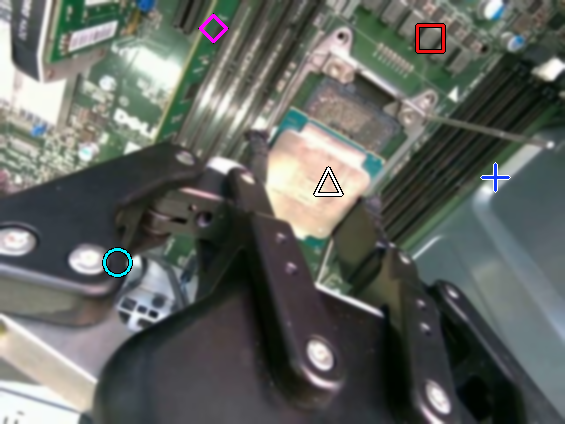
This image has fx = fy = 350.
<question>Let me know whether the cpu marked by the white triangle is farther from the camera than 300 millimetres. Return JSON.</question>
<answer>{"answer": false}</answer>
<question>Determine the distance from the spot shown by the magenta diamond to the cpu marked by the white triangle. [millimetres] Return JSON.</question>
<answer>{"answer_mm": 81}</answer>
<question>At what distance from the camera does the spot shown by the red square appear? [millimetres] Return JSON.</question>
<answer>{"answer_mm": 162}</answer>
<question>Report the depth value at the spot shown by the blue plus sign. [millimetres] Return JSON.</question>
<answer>{"answer_mm": 204}</answer>
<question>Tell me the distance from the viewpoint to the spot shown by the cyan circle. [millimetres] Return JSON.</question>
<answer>{"answer_mm": 64}</answer>
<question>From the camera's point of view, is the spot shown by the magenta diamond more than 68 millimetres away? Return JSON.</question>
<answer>{"answer": true}</answer>
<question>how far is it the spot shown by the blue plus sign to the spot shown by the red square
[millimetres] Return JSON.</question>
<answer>{"answer_mm": 93}</answer>
